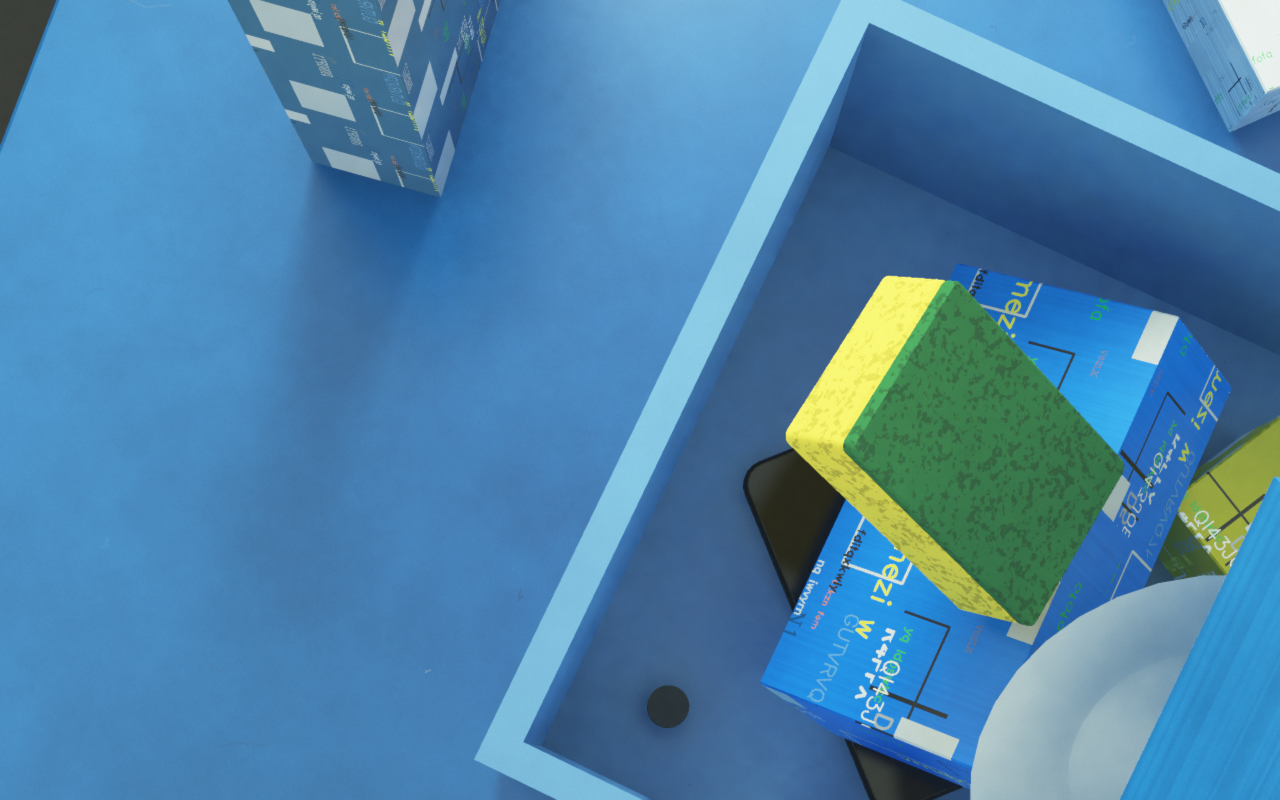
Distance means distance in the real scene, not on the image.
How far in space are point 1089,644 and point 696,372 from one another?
16.3 centimetres

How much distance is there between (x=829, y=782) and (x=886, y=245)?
222 millimetres

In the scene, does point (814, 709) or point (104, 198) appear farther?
point (104, 198)

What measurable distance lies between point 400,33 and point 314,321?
0.22 metres

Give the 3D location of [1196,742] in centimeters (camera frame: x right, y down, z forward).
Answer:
(17.1, 10.5, 72.5)

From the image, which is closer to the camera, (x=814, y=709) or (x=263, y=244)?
(x=814, y=709)

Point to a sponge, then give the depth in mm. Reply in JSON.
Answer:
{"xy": [957, 448], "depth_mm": 781}

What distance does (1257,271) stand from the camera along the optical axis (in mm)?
886

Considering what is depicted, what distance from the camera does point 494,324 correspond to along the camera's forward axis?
979 mm

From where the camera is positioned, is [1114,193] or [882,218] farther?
[882,218]

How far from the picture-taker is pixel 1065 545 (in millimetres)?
814

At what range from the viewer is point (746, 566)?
0.96 metres

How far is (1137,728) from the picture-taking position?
0.83m

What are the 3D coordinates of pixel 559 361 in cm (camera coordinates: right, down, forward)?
(-3.3, -1.6, 97.7)

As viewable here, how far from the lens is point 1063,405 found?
2.649 feet

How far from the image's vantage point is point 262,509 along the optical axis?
0.97 m

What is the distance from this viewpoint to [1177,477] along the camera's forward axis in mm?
885

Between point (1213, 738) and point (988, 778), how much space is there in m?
0.12
